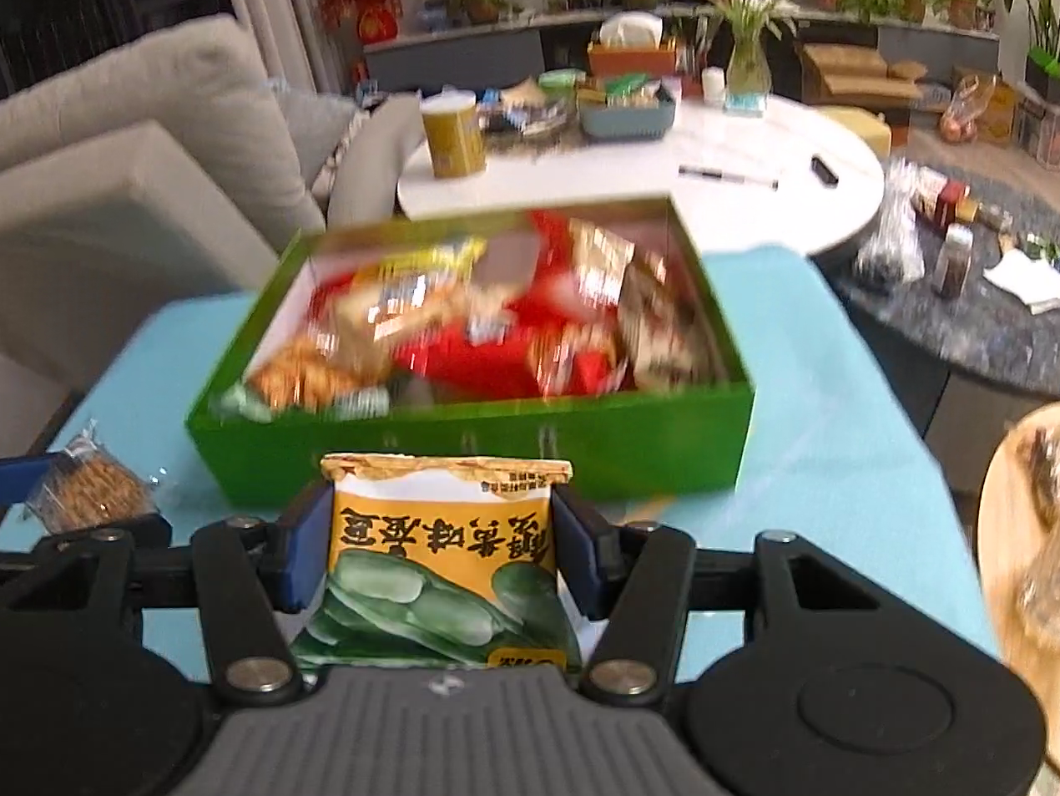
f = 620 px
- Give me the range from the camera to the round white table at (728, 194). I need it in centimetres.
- 72.0 centimetres from the camera.
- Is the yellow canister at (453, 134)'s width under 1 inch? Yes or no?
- no
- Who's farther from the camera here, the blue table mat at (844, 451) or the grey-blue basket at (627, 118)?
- The grey-blue basket is further.
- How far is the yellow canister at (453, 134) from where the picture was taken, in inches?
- I'd estimate 33.9 inches.
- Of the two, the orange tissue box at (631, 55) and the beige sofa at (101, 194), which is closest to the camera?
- The beige sofa is nearer the lens.
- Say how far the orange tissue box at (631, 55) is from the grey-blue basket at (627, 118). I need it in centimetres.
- About 26.4 centimetres, straight-line.
